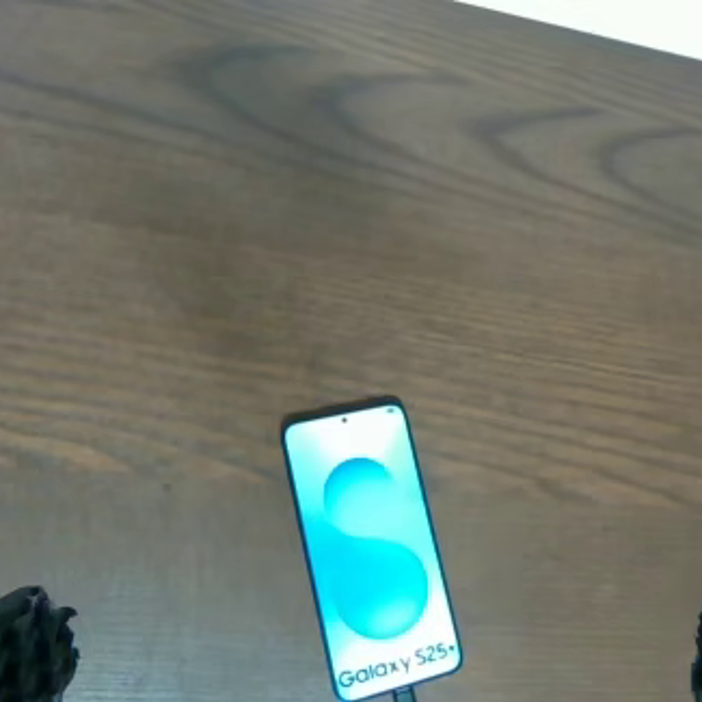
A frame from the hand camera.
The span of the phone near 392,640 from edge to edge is 3 inches.
